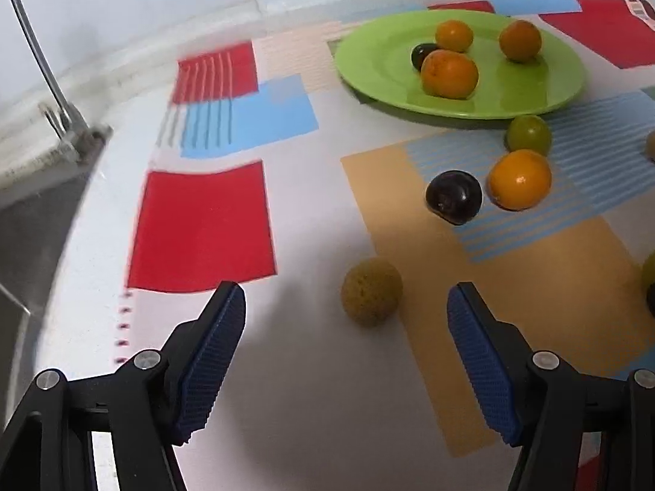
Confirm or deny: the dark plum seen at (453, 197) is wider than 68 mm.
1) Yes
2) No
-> 2) No
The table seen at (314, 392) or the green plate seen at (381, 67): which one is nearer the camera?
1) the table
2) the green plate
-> 1) the table
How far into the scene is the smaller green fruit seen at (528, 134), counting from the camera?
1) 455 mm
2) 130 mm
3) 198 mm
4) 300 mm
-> 3) 198 mm
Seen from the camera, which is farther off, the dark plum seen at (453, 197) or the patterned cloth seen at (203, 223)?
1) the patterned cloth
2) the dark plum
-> 1) the patterned cloth
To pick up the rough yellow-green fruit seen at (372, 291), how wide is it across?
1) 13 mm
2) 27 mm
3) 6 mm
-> 2) 27 mm
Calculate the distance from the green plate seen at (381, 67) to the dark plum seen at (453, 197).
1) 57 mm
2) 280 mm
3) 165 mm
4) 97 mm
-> 3) 165 mm
